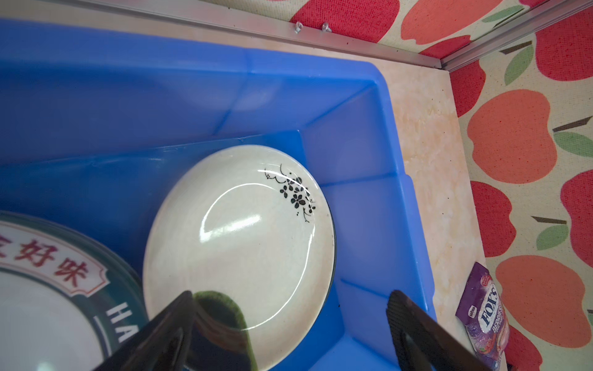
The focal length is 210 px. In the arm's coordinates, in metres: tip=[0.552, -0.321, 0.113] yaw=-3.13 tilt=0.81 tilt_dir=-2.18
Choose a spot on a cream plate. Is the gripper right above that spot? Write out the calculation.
Cream plate: at (241, 245)
Going straight down, the gripper lands at: (237, 267)
Error right in the picture: about 0.002 m
Error up in the picture: about 0.015 m
Picture right, in the arm's axes = (cos(yaw), sin(yaw)) = (cos(-3.13), sin(-3.13)) = (-1.000, -0.012)
Picture up, in the arm's axes = (-sin(yaw), cos(yaw)) = (0.012, -1.000)
Move = error right * picture right + error up * picture up = 0.002 * (-1.000, -0.012) + 0.015 * (0.012, -1.000) = (-0.002, -0.015) m
New position = tip + move = (0.552, -0.321) + (-0.002, -0.015) = (0.550, -0.336) m
Distance to move = sqrt((-0.002)^2 + (-0.015)^2) = 0.015 m
Lined up (within 0.02 m)? 0.015 < 0.02, so yes
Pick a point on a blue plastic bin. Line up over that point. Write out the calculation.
Blue plastic bin: at (118, 106)
Going straight down, the gripper lands at: (237, 267)
Error right in the picture: about -0.071 m
Error up in the picture: about 0.079 m
Picture right, in the arm's axes = (cos(yaw), sin(yaw)) = (cos(-3.13), sin(-3.13)) = (-1.000, -0.012)
Picture up, in the arm's axes = (-sin(yaw), cos(yaw)) = (0.012, -1.000)
Move = error right * picture right + error up * picture up = -0.071 * (-1.000, -0.012) + 0.079 * (0.012, -1.000) = (0.072, -0.078) m
New position = tip + move = (0.552, -0.321) + (0.072, -0.078) = (0.624, -0.399) m
Distance to move = sqrt(0.072^2 + (-0.078)^2) = 0.106 m
Lined up already (within 0.02 m)? 0.106 >= 0.02, so no
